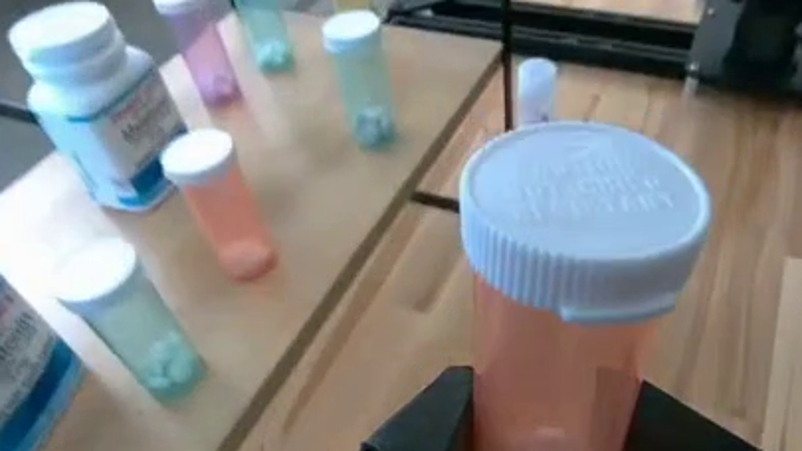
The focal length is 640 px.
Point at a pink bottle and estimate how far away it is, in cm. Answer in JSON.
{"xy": [200, 161], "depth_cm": 23.2}
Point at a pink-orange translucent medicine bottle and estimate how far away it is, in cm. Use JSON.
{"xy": [585, 202], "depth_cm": 6.9}
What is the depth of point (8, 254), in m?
0.29
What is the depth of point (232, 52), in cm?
40.2
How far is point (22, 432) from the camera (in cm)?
21.8
